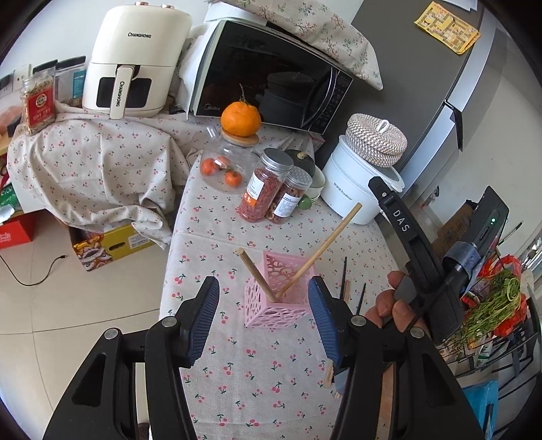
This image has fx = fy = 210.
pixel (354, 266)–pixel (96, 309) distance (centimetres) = 72.5
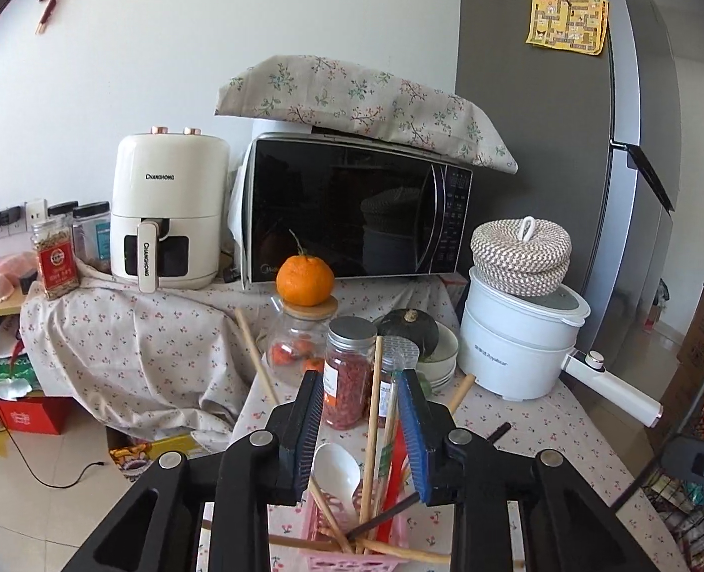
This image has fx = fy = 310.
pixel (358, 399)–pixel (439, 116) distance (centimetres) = 51.3
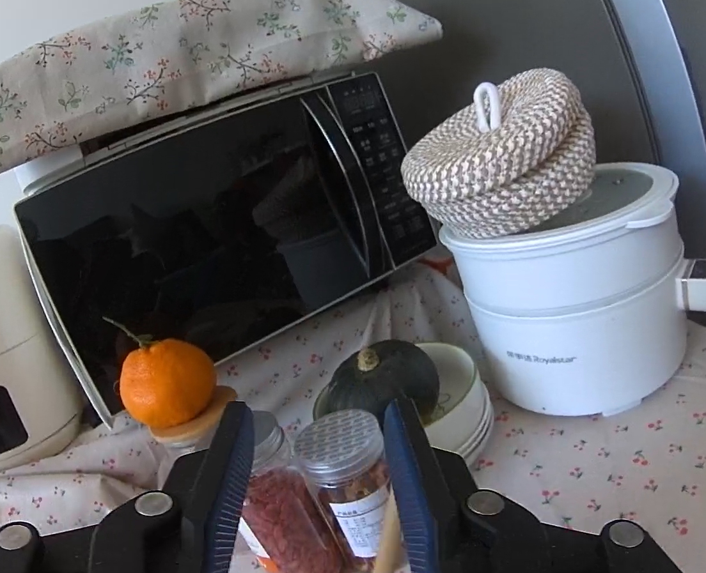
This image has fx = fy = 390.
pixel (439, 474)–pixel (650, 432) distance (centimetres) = 35.2
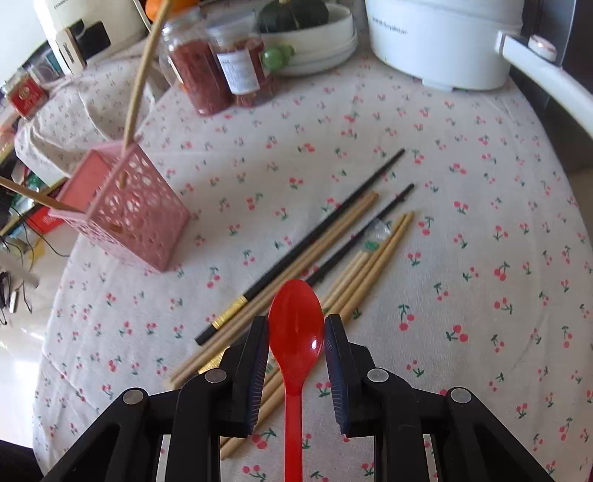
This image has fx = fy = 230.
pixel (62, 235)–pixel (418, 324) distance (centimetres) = 113.4
